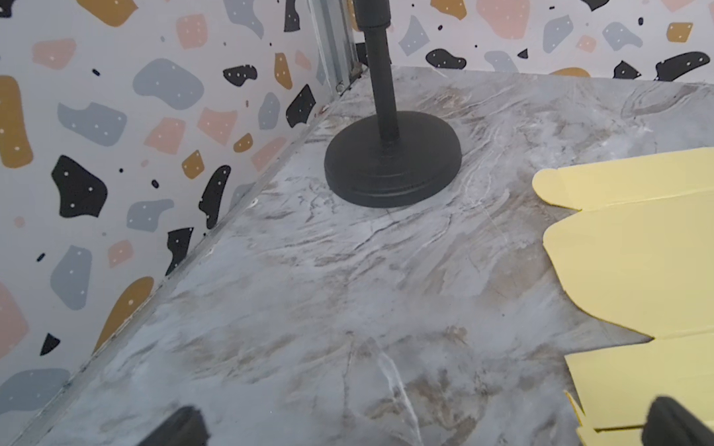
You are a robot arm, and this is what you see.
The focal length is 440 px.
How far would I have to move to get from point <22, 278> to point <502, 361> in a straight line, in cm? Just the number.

29.0

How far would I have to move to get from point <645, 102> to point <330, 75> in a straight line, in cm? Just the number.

35.6

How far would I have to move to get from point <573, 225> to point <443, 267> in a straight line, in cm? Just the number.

9.3

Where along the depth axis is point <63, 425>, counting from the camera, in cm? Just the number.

26.6

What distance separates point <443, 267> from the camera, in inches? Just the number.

11.2

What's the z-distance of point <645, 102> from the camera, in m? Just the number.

0.369

